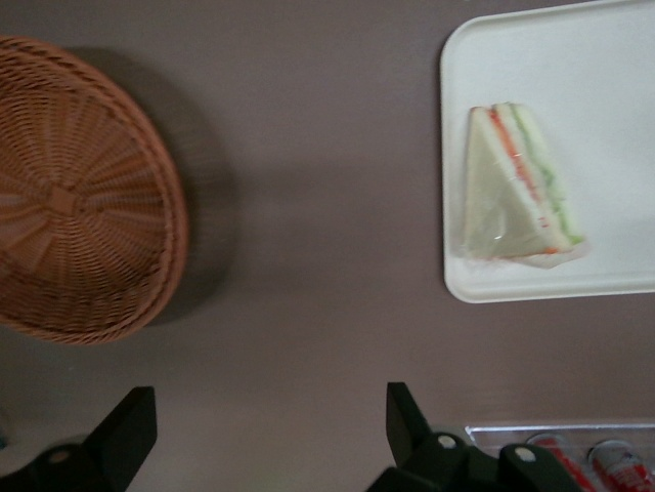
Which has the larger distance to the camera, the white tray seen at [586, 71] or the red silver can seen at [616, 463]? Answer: the red silver can
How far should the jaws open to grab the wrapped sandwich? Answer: 87 mm
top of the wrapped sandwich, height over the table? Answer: 22 mm
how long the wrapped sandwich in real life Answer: 143 mm
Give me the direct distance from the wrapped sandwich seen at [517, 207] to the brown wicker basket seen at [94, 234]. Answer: 438 mm
